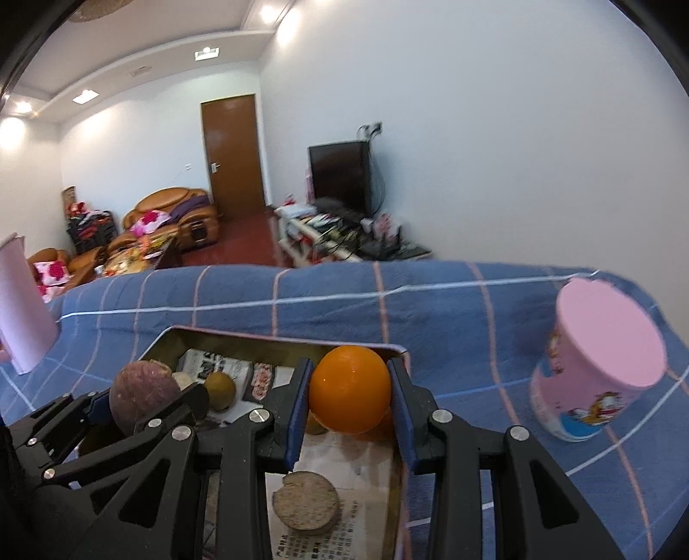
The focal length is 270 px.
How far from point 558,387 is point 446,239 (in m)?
1.14

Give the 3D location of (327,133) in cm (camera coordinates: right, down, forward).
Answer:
(-15.1, -129.4, 181.5)

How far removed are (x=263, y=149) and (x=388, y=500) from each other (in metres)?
4.56

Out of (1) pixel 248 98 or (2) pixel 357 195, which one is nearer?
(2) pixel 357 195

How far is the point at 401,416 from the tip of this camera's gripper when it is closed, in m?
0.05

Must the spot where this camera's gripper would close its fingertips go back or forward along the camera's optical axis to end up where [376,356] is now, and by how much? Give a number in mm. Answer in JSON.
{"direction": "back", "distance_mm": 21}

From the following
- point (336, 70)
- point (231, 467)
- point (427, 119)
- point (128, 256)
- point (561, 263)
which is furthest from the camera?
point (128, 256)

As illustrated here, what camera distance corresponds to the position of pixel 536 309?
0.639 ft

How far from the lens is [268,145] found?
341.2 cm

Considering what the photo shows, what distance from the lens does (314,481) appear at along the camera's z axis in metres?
0.11

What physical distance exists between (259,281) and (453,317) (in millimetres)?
172

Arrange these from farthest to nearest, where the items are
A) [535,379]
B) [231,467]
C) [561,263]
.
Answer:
[561,263] → [535,379] → [231,467]

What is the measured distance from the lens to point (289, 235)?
2.24 meters

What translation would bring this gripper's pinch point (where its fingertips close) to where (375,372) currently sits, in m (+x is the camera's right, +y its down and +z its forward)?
(0.010, -0.007, -0.028)

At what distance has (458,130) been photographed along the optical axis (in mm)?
871

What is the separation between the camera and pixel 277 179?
3.40m

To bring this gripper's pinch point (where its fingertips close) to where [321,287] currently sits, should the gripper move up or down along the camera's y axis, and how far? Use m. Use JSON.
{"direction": "up", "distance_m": 0.044}

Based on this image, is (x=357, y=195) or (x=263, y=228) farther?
(x=263, y=228)

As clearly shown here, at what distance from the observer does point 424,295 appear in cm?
21.0

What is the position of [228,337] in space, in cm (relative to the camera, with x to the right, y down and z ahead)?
(-9.2, 3.1, 18.9)

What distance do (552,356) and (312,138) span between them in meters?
2.48

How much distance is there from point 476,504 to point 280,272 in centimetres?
23.2

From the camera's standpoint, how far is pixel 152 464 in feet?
0.15

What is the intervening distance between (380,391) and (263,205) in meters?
4.55

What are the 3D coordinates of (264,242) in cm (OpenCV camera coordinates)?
(-94.6, -62.2, 290.2)

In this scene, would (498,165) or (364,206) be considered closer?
(498,165)

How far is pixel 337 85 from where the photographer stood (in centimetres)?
147.2
